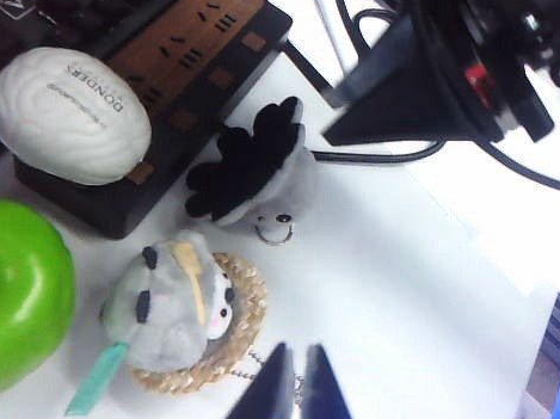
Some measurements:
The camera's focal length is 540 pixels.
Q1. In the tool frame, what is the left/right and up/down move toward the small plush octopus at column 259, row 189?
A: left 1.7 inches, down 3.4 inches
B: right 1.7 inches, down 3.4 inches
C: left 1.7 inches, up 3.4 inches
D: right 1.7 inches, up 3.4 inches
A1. A

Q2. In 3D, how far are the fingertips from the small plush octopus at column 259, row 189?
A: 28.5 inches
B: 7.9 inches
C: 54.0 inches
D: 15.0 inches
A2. B

